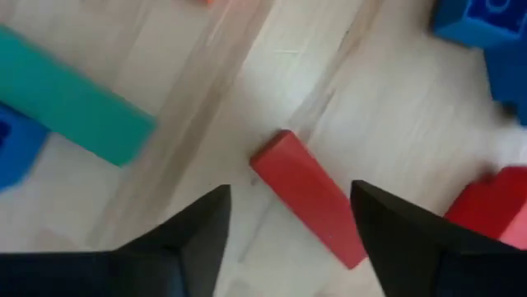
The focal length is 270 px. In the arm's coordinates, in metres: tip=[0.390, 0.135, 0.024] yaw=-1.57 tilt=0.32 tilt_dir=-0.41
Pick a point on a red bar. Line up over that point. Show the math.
Red bar: pixel (309, 198)
Where the gripper would land: (282, 186)
Error right in the picture ≈ 0.013 m
Error up in the picture ≈ -0.006 m
Picture right, in the arm's axes = (cos(yaw), sin(yaw)) = (cos(-1.57), sin(-1.57)) = (0.001, -1.000)
Picture up, in the arm's axes = (-sin(yaw), cos(yaw)) = (1.000, 0.001)
Move = error right × picture right + error up × picture up = 0.013 × (0.001, -1.000) + (-0.006) × (1.000, 0.001) = (-0.006, -0.013) m
Target = tip + move = (0.390, 0.135) + (-0.006, -0.013) = (0.384, 0.122) m
Distance to move = √((-0.006)² + (-0.013)²) = 0.014 m
Lined up to begin with (within 0.02 m)? 0.014 < 0.02, so yes
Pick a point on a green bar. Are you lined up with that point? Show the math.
Green bar: pixel (70, 99)
Where the gripper would land: (282, 186)
Error right in the picture ≈ -0.086 m
Error up in the picture ≈ 0.038 m
Picture right, in the arm's axes = (cos(yaw), sin(yaw)) = (cos(-1.57), sin(-1.57)) = (0.001, -1.000)
Picture up, in the arm's axes = (-sin(yaw), cos(yaw)) = (1.000, 0.001)
Move = error right × picture right + error up × picture up = -0.086 × (0.001, -1.000) + 0.038 × (1.000, 0.001) = (0.038, 0.086) m
Target = tip + move = (0.390, 0.135) + (0.038, 0.086) = (0.428, 0.221) m
Distance to move = √(0.038² + 0.086²) = 0.094 m
Lined up (within 0.02 m)? 0.094 ≥ 0.02, so no
